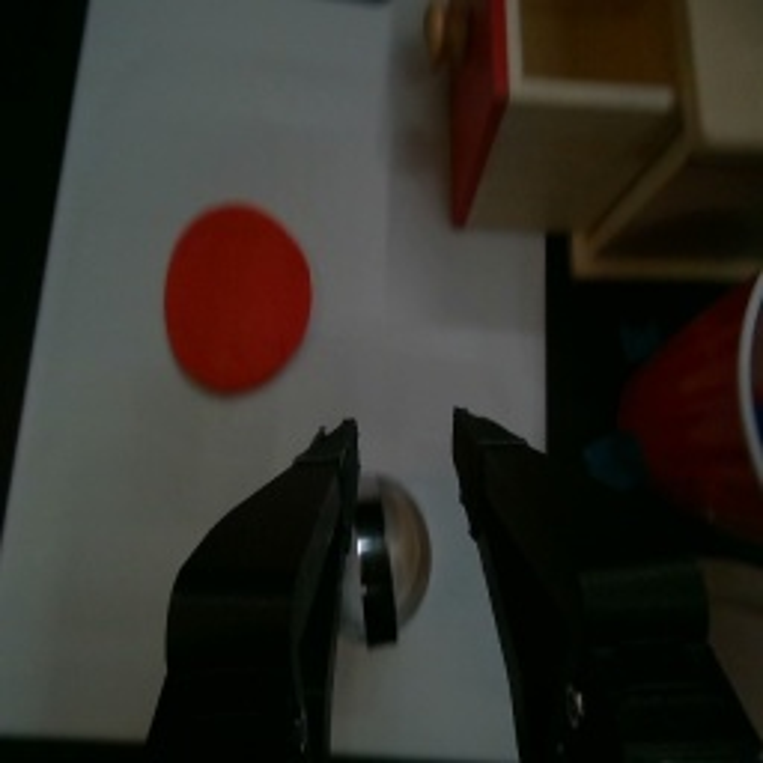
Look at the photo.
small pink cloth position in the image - No small pink cloth visible
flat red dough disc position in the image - <239, 293>
